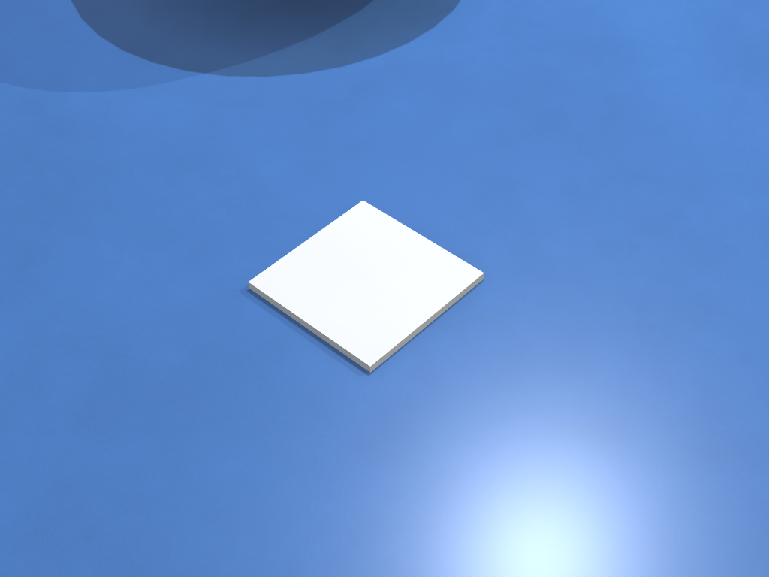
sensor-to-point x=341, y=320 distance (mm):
414
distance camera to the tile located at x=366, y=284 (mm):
427
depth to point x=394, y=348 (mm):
406
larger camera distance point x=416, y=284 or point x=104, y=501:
point x=416, y=284
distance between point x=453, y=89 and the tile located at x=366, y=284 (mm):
128
